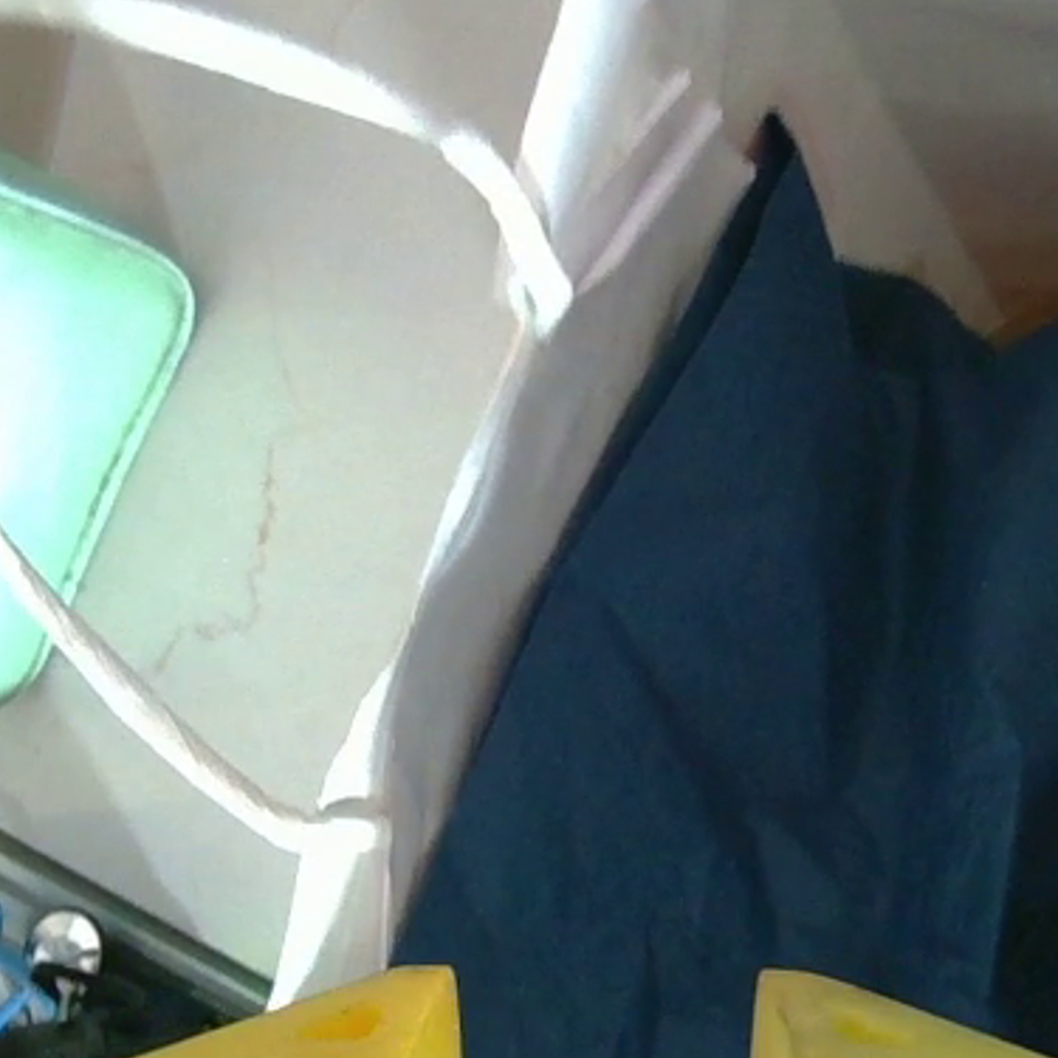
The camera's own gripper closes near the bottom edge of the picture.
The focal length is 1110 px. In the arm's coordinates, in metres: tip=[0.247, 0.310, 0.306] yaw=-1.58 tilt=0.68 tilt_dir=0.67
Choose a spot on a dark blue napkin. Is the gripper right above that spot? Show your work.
Dark blue napkin: at (935, 684)
Going straight down, the gripper lands at: (906, 840)
Offset right in the image ~ 0.004 m
Offset up in the image ~ 0.028 m
Image right, in the arm's axes = (cos(yaw), sin(yaw)) = (cos(-1.58), sin(-1.58)) = (-0.009, -1.000)
Image up, in the arm's axes = (-sin(yaw), cos(yaw)) = (1.000, -0.009)
Move = offset right * image right + offset up * image up = 0.004 * (-0.009, -1.000) + 0.028 * (1.000, -0.009) = (0.028, -0.004) m
Goal = tip + move = (0.247, 0.310) + (0.028, -0.004) = (0.275, 0.306) m
Length of the move = sqrt(0.028**2 + (-0.004)**2) = 0.028 m
Lined up (within 0.02 m)? 0.028 >= 0.02, so no
